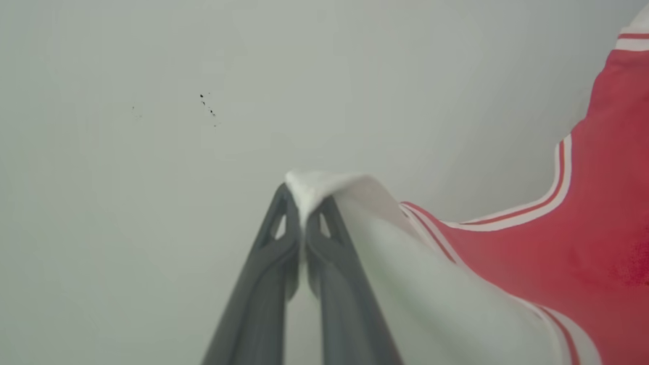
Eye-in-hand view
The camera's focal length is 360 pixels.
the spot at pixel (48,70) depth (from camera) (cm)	42.5
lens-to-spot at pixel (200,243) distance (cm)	49.9
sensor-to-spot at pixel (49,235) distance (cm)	45.5
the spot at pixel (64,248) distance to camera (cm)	45.9
